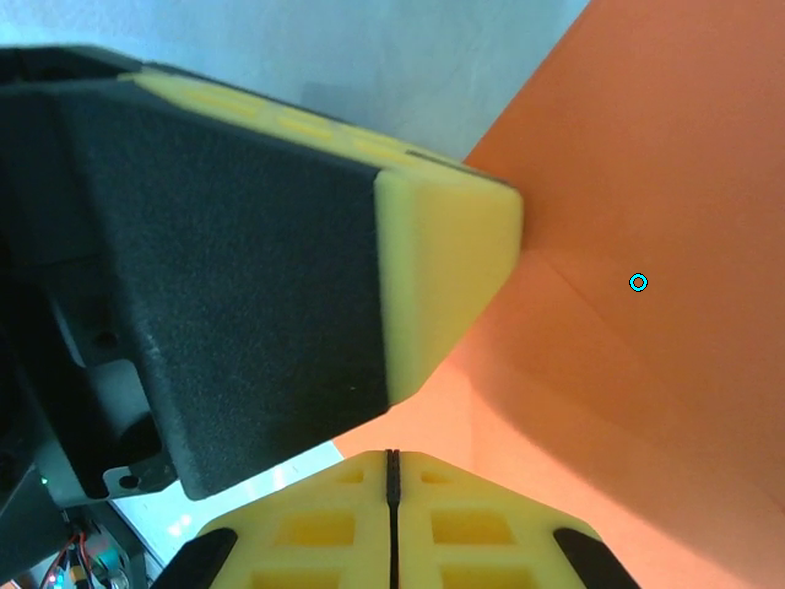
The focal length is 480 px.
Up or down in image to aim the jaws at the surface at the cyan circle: up
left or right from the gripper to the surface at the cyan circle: right
